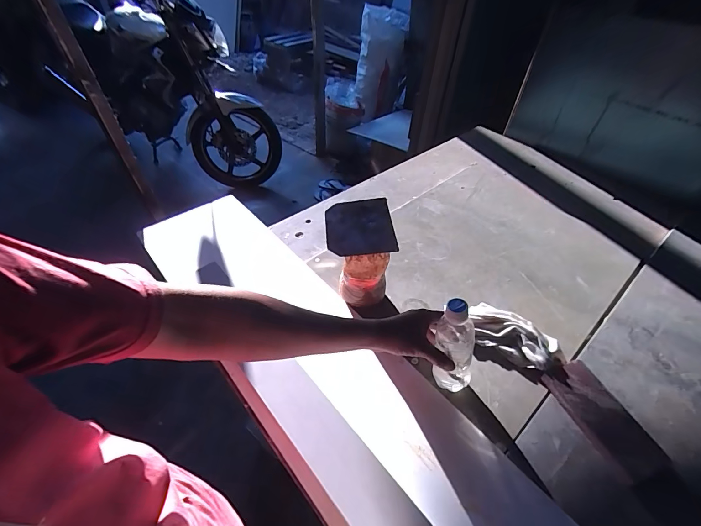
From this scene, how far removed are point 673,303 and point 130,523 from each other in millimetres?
972

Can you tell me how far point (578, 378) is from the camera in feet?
1.915

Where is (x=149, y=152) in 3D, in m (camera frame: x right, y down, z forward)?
(-1.412, -0.779, 2.404)

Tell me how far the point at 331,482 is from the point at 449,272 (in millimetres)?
483

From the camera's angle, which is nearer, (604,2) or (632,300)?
(632,300)

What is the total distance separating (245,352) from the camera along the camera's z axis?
0.390 m

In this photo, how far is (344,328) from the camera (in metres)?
0.449

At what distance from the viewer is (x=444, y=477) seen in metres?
0.488

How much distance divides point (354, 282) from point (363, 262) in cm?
4.8

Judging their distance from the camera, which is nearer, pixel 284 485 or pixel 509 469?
pixel 509 469

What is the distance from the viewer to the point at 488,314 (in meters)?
0.678

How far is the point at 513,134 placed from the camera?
50.51 inches

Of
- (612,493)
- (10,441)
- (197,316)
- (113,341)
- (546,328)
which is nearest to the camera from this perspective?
(10,441)

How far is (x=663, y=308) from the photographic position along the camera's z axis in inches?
27.93

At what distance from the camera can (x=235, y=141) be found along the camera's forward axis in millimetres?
2076

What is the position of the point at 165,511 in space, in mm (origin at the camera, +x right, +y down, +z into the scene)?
(-161, 217, 298)

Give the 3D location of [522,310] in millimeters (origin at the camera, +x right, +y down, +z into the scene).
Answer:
(358, 98, 712)

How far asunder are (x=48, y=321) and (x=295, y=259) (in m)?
0.553

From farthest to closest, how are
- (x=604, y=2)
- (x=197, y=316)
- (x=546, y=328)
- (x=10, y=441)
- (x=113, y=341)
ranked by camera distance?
1. (x=604, y=2)
2. (x=546, y=328)
3. (x=197, y=316)
4. (x=113, y=341)
5. (x=10, y=441)

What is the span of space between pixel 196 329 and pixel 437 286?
523mm

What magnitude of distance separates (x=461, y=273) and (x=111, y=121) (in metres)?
0.988

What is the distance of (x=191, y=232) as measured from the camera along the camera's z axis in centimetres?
84.9

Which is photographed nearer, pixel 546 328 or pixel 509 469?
pixel 509 469
